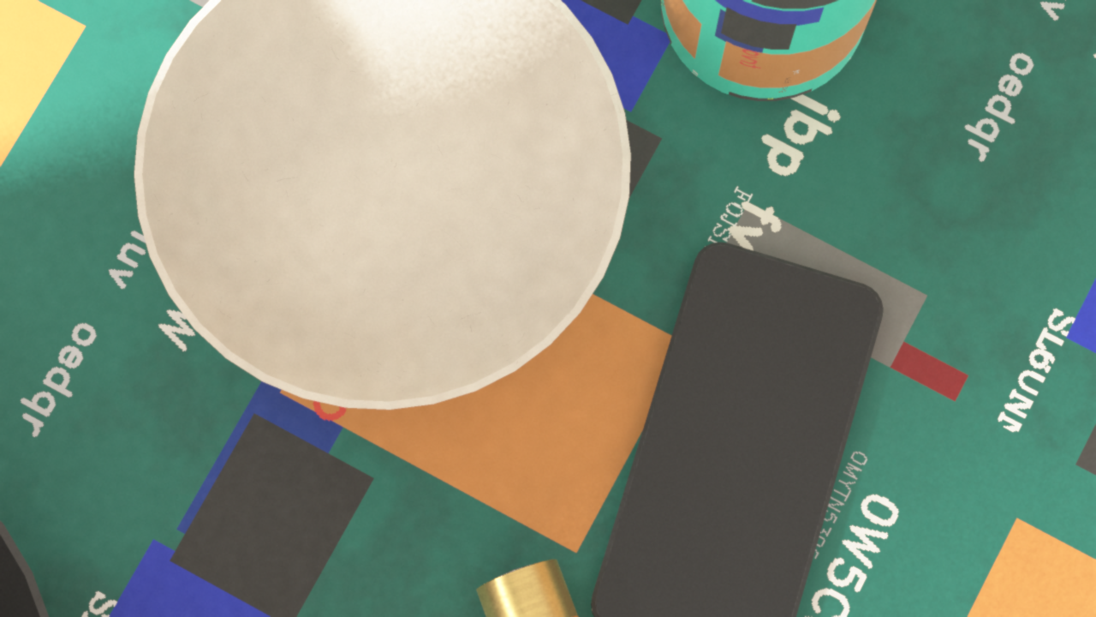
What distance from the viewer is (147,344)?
96.8 centimetres

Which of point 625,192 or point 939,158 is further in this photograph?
point 939,158

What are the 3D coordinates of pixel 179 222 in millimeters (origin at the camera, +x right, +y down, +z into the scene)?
(-142, -33, 936)

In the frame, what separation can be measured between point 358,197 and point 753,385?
6.90 inches

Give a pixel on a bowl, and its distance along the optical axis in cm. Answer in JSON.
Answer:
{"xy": [382, 188], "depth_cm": 97.7}

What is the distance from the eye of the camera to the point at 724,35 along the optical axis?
0.920 meters

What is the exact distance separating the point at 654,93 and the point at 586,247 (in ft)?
0.294

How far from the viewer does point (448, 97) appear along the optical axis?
3.223 feet

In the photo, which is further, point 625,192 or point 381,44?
point 381,44

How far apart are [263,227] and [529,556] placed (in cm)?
16.9

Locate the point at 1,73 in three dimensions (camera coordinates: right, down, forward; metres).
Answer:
(-0.223, -0.096, 0.992)

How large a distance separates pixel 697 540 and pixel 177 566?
0.203m

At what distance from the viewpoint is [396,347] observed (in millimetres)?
953

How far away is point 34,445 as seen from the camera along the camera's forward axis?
3.149 ft

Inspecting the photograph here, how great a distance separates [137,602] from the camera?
37.28 inches

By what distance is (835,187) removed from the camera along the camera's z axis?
0.982 m

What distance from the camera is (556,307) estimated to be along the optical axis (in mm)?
927

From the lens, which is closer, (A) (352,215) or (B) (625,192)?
(B) (625,192)
